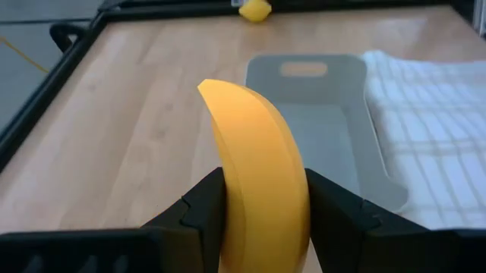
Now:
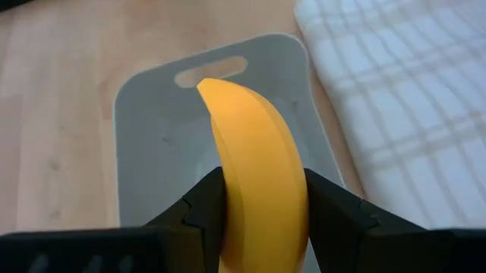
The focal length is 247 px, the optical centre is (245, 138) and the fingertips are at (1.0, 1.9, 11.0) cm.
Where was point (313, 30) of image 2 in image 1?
[370, 70]
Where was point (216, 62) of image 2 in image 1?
[310, 62]
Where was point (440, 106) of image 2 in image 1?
[449, 130]
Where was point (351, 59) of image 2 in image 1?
[390, 92]
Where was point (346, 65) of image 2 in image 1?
[386, 94]
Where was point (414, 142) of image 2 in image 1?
[427, 146]
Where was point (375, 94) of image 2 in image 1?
[403, 114]
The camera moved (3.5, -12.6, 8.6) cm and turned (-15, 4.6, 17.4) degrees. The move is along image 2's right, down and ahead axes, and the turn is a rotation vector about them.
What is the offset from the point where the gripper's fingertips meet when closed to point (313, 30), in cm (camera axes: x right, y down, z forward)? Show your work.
Match in image 1: (370, 70)
Lens distortion: small
Corrected for the turn = (370, 70) rotated by (15, -4.6, -17.4) degrees = (323, -39)
Parallax in y = -39 − 30 = -69 px
Pixels from centre = -39 − 138 = -177 px
Depth = (focal length × move down − pixels from centre × move ahead) ÷ parallax = (247 × (-12.6) − (-177) × 8.6) ÷ (-69) = (-3112.2 − (-1522.2)) ÷ (-69) = -1590 ÷ (-69) = 23.0 cm
Right of the camera ≈ 6.4 cm
Down from the camera ≈ -10.2 cm
From the fingertips = (right, down, depth) − fingertips = (6.4, -10.2, 23.0) − (1.0, 1.9, 11.0) = (5.4, -12.1, 12.0) cm
Would closing now pinch that exact spot? no
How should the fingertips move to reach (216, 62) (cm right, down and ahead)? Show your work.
Match in image 1: (310, 62)
Lens distortion: small
Corrected for the turn = (310, 62) rotated by (15, -4.6, -17.4) degrees = (258, -30)
Parallax in y = -30 − 62 = -92 px
Pixels from centre = -30 − 138 = -168 px
Depth = (focal length × move down − pixels from centre × move ahead) ÷ parallax = (247 × (-12.6) − (-168) × 8.6) ÷ (-92) = (-3112.2 − (-1444.8)) ÷ (-92) = -1667.4 ÷ (-92) = 18.1 cm
Right of the camera = (x − centre x) × depth ÷ focal length = (216 − 245) × 18.1 ÷ 247 = -2.1 cm
Down from the camera = (y − centre y) × depth ÷ focal length = (62 − 138) × 18.1 ÷ 247 = -5.6 cm
From the fingertips = (right, down, depth) − fingertips = (-2.1, -5.6, 18.1) − (1.0, 1.9, 11.0) = (-3.1, -7.5, 7.1) cm
Would closing now pinch that exact spot? no
